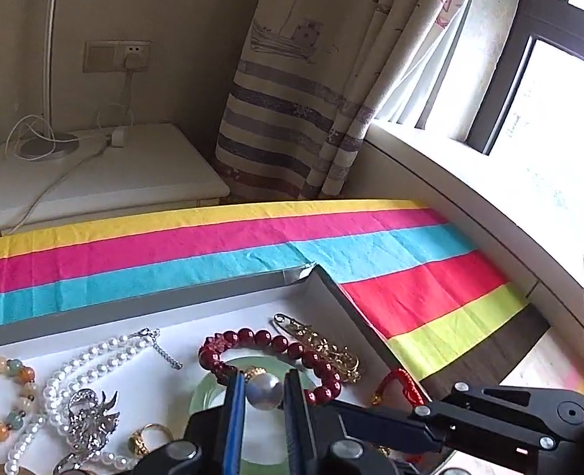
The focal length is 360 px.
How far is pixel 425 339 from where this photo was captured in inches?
11.42

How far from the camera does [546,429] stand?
11.3cm

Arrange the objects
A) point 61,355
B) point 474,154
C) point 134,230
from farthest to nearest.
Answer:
point 474,154 → point 134,230 → point 61,355

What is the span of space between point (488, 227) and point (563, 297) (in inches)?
5.98

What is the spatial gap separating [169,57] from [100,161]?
1.249ft

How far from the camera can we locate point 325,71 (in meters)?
0.725

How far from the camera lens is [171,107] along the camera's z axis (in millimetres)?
953

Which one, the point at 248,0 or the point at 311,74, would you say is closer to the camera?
the point at 311,74

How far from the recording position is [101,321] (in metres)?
0.191

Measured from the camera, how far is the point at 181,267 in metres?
0.278

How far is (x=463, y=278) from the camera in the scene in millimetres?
400

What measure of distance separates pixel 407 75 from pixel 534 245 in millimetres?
370

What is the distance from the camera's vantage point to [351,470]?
0.067 meters

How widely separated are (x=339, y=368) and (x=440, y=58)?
2.278ft

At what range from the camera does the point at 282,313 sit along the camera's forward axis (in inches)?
10.34

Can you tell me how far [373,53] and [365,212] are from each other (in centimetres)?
29.6

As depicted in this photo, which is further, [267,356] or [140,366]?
[267,356]

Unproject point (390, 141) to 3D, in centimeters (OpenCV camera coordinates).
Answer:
(17.7, -17.7, 61.5)

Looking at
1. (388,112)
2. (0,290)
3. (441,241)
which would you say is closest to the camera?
(0,290)

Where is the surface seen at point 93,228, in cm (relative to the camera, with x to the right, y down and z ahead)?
(-17.7, -1.3, 28.8)

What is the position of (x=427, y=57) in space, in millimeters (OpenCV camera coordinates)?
(260, -352, 588)

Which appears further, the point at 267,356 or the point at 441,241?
the point at 441,241

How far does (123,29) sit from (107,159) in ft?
1.228
